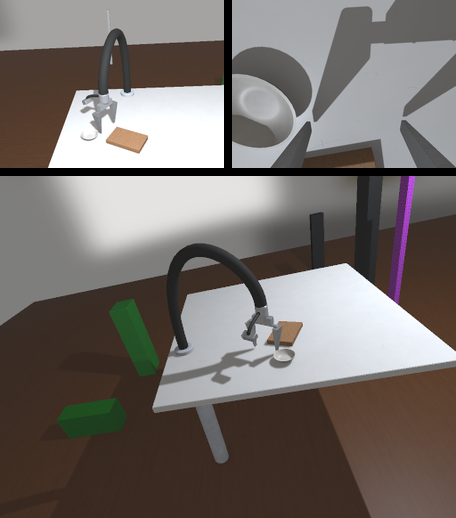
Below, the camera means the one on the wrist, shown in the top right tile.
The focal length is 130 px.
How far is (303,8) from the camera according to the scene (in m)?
0.113

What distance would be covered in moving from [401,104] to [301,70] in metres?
0.118

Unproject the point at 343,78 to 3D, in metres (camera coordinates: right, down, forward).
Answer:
(0.000, -0.006, 0.139)

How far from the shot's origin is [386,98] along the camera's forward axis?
150 mm

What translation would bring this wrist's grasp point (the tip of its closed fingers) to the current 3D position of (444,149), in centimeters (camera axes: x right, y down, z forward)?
(12.8, 4.5, 3.4)

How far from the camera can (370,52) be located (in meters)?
0.129

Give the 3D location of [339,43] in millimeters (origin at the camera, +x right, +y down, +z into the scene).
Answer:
(-4, -38, 125)

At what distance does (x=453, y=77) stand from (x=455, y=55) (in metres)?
0.024

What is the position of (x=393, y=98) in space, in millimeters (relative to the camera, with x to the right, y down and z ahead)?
(57, 17, 151)

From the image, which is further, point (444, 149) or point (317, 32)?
point (444, 149)

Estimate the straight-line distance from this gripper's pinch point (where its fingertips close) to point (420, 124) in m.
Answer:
0.084

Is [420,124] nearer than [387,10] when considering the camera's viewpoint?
No

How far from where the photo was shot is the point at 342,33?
0.122 metres

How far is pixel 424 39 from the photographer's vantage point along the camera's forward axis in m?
0.126

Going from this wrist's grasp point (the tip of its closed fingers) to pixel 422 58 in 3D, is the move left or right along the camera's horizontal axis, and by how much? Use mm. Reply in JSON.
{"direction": "right", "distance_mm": 66}

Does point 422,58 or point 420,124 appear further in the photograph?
point 420,124

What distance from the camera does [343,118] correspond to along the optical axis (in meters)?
0.160

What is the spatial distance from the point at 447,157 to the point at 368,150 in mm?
120

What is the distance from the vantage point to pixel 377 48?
12.8cm

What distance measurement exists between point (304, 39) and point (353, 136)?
13.0 cm

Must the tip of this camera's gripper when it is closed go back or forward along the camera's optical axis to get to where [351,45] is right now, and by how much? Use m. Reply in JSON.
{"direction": "back", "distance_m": 0.025}

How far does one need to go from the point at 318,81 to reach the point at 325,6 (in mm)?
70

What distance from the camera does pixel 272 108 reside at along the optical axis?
14.7cm

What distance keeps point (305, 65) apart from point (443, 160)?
0.137 m

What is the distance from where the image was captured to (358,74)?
13.8 cm
